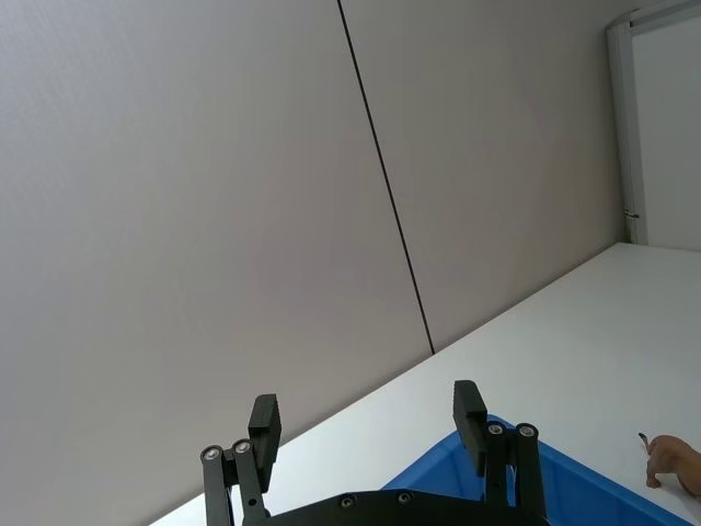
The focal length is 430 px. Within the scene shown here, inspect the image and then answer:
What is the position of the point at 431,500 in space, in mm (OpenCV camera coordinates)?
(22, 70, 123)

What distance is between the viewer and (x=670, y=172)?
25.64 inches

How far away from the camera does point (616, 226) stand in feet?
2.53

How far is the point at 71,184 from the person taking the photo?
39.1 cm

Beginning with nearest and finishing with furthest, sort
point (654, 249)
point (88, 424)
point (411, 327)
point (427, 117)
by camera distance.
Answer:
point (88, 424) < point (427, 117) < point (411, 327) < point (654, 249)

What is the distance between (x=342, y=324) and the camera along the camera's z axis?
0.55m

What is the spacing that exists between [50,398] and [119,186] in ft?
0.70

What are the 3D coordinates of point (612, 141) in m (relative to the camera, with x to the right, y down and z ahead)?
(0.444, -0.196, 0.731)

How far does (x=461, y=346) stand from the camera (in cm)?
61.5

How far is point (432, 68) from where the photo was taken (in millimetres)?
548

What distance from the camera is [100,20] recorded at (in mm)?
383

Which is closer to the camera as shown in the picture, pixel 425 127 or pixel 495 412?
pixel 495 412

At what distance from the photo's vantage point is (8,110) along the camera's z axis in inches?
14.29

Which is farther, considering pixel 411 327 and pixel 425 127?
pixel 411 327

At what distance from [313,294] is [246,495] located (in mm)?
376

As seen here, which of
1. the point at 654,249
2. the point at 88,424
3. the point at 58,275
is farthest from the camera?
the point at 654,249

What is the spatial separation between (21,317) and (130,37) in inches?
10.83

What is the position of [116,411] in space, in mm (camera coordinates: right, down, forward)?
(-242, 158, 439)

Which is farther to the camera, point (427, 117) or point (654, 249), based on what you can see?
point (654, 249)

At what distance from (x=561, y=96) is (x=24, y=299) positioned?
2.410ft

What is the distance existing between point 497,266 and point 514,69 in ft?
0.94

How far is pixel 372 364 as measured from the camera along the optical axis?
0.58 metres

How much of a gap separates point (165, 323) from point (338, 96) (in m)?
0.32
